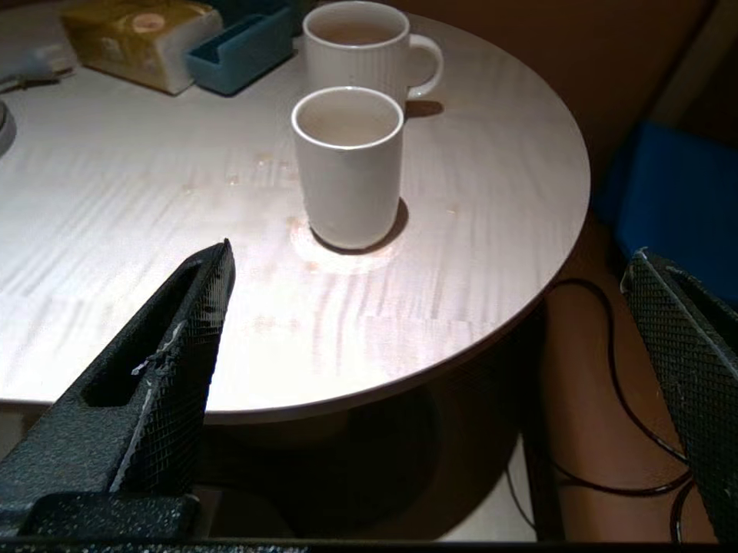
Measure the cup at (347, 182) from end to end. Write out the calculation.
True size: about 11.4 cm
Edges: (347, 87), (347, 248)
Apparent size = 248 - 87 = 161 px
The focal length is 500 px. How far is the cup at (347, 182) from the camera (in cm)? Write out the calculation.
Distance from the camera = focal length * true size / apparent size = 500 * 11.4 / 161 = 35.4 cm
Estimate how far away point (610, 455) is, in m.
0.611
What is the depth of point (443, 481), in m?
0.892
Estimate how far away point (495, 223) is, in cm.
40.3
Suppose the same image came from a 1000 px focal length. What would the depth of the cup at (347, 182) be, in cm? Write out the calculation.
Distance from the camera = focal length * true size / apparent size = 1000 * 11.4 / 161 = 70.8 cm
